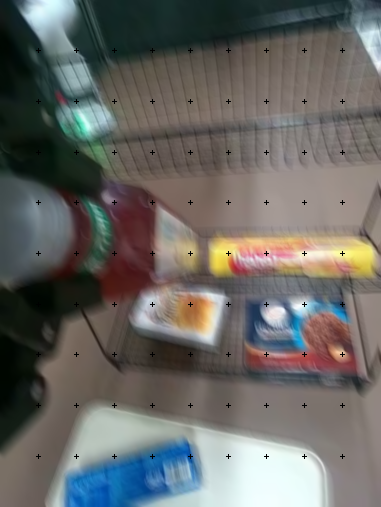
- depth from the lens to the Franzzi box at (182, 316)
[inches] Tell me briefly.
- Roughly 21.4 inches.
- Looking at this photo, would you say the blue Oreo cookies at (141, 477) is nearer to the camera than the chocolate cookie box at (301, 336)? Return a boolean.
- true
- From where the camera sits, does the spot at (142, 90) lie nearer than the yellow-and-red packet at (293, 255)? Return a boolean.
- false
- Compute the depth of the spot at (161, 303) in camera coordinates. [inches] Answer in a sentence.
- Its depth is about 22.4 inches.
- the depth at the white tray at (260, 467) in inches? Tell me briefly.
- Around 16.9 inches.
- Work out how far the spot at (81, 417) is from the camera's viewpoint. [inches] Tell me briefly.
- Estimated at 20.2 inches.
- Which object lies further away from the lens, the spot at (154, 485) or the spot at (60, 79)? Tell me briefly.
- Probably the spot at (60, 79).
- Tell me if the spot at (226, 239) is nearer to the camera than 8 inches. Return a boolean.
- false
